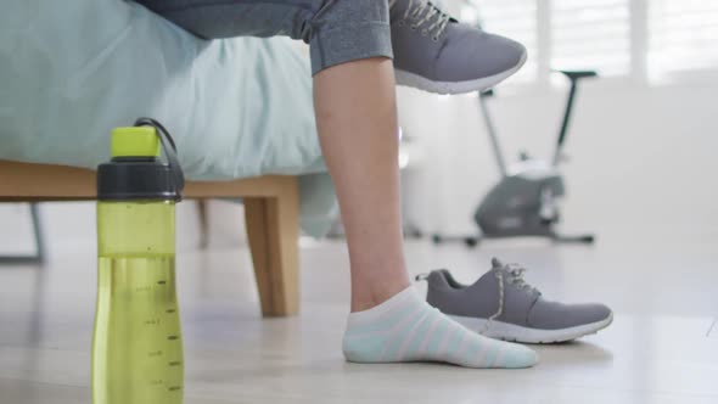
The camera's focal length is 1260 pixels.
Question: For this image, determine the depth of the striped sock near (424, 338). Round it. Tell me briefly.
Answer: Depth: 1.5m.

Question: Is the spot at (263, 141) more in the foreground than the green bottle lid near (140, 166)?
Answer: no

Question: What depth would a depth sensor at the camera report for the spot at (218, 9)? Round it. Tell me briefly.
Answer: Its depth is about 1.5m.

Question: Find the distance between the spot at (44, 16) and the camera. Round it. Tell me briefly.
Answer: Roughly 1.4m from the viewpoint.

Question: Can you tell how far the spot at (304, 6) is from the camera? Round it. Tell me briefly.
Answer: Depth: 1.5m.

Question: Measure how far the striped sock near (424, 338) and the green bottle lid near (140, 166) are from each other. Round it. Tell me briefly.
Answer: Looks like 0.5m.

